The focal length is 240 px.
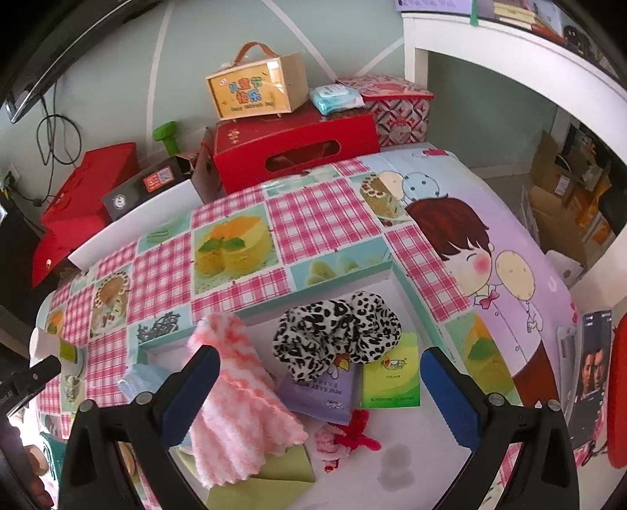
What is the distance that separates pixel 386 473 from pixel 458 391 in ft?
0.466

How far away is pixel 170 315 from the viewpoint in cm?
25.5

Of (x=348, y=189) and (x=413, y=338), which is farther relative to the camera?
(x=348, y=189)

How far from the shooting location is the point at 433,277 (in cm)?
23.7

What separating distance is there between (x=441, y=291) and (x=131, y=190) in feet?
1.709

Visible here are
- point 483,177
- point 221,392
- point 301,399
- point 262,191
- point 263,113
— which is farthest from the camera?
point 483,177

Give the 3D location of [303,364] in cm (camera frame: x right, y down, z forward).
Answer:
(-1.0, 6.0, 15.6)

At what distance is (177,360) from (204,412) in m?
0.102

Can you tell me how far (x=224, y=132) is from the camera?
1.449 feet

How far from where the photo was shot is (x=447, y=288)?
22.6 centimetres

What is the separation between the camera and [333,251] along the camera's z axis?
0.889 ft

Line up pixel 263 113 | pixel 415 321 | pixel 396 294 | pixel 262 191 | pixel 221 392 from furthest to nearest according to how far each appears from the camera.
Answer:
pixel 263 113, pixel 262 191, pixel 396 294, pixel 415 321, pixel 221 392

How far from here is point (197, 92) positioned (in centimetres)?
43.3

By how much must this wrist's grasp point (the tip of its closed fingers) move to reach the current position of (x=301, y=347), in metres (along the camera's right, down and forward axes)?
(-0.012, 0.011, 0.027)

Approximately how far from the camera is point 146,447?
4.0cm

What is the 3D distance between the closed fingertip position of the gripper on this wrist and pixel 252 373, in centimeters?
5.4

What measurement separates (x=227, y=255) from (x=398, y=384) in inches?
9.56

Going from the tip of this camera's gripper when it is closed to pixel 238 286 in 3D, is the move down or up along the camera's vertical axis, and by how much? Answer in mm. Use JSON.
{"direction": "up", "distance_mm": 25}

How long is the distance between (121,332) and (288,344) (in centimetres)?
27.6

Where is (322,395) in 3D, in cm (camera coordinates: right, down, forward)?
(0.4, 9.3, 17.2)

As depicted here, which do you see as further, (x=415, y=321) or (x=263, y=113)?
(x=263, y=113)

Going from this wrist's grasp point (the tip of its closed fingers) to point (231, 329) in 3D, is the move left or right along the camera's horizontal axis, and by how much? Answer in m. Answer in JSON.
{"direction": "left", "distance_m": 0.067}

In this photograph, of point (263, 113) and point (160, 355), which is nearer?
point (160, 355)

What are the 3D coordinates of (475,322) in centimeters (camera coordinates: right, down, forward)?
(15.6, 4.5, 19.9)

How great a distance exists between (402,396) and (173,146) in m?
0.726

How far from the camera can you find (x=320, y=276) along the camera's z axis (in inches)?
10.12

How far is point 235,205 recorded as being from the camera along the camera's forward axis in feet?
1.108
